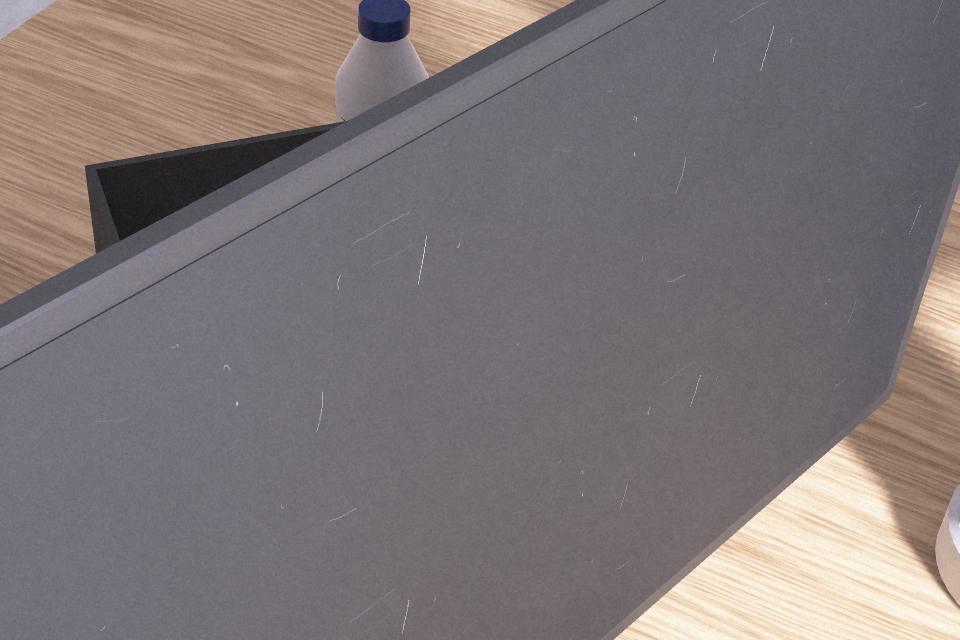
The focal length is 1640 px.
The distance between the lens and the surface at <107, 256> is thirty-five centimetres.
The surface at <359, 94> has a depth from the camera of ninety-five centimetres.
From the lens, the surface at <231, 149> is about ninety-one centimetres away.
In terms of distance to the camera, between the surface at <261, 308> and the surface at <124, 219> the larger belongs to the surface at <124, 219>.
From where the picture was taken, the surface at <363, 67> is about ninety-five centimetres away.
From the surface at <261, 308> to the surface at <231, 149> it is fifty-four centimetres.
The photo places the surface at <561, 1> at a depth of one hundred twenty-six centimetres.
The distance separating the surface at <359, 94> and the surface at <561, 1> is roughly thirty-six centimetres.
